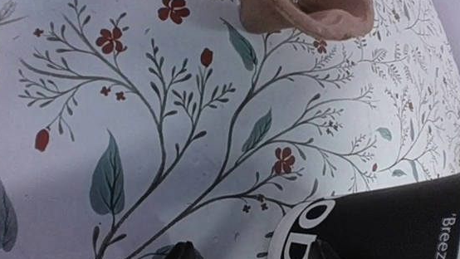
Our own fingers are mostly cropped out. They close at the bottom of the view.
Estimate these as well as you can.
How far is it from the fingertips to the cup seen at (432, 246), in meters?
That's about 0.06m.
